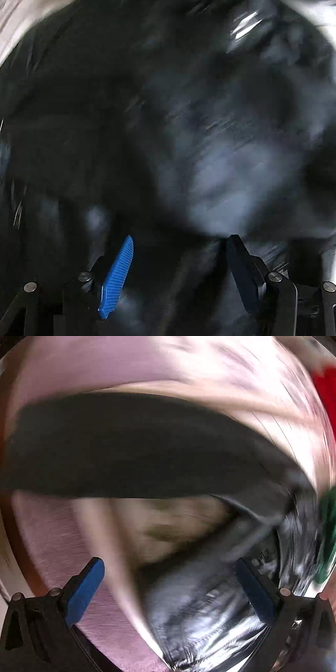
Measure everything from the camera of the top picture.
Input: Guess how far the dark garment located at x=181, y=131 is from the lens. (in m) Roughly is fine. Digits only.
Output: 0.10
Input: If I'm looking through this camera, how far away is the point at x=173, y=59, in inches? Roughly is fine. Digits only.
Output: 4
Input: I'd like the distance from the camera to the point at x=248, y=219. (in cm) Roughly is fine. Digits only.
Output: 10
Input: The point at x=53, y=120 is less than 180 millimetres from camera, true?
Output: yep
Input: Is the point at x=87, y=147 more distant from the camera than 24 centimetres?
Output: nope
